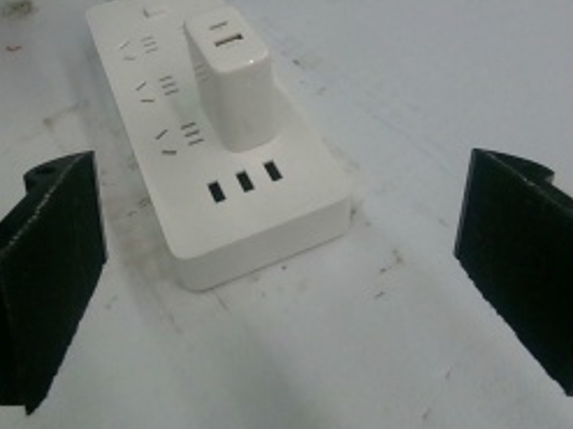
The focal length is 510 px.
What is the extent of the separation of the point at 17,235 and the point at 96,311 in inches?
6.46

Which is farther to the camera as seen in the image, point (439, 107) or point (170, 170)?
point (439, 107)

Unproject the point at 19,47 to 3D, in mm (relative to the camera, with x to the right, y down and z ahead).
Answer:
(-195, -122, 350)

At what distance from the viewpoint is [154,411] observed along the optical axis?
0.200m

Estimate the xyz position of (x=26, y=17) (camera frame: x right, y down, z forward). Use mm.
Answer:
(-202, -154, 372)

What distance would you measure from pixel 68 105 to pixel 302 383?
226 mm

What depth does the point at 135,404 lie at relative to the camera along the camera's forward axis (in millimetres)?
201

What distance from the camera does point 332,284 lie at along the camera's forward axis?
0.232 m

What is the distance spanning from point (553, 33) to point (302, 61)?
16.0 centimetres

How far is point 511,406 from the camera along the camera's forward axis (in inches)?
7.87

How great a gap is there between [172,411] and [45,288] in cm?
13.5

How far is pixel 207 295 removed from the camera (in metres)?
0.230

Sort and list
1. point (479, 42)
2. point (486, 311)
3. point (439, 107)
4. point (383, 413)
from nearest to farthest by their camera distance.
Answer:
point (383, 413) < point (486, 311) < point (439, 107) < point (479, 42)

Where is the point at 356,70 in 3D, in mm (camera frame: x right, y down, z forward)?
(43, -90, 320)

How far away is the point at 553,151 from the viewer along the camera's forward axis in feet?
0.904

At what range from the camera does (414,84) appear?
310 millimetres

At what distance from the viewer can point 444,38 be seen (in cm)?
33.6

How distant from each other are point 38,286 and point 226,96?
149 mm

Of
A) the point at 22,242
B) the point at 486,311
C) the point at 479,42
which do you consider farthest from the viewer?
the point at 479,42

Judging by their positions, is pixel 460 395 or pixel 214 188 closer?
pixel 460 395

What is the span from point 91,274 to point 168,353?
0.118 meters

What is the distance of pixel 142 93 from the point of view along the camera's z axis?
0.885ft

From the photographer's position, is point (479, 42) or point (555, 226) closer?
point (555, 226)
